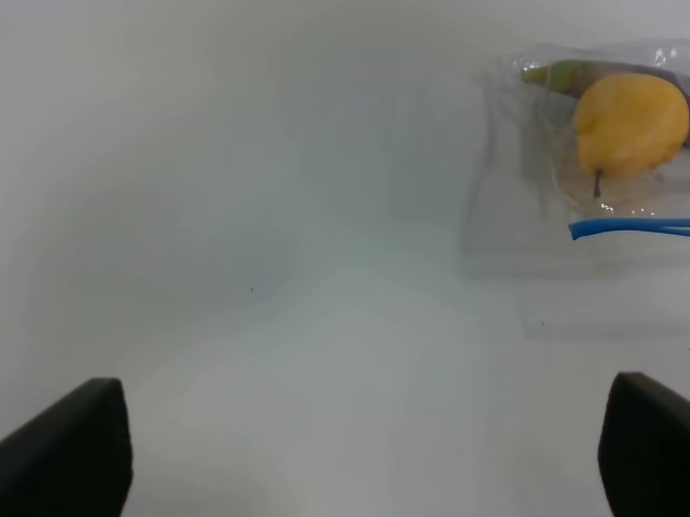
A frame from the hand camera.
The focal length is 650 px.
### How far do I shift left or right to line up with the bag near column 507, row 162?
right by 11.9 centimeters

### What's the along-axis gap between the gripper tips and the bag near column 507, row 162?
39.1 centimeters

